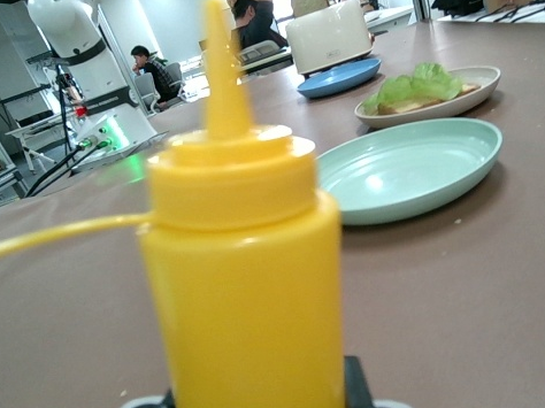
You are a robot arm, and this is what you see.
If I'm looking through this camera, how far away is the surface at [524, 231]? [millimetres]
approximately 279 mm
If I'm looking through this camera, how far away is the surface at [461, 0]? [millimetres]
approximately 1484 mm
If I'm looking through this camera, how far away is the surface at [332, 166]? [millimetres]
approximately 486 mm
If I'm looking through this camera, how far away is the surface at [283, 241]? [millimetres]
approximately 85 mm
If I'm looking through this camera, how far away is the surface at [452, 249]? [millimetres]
approximately 291 mm
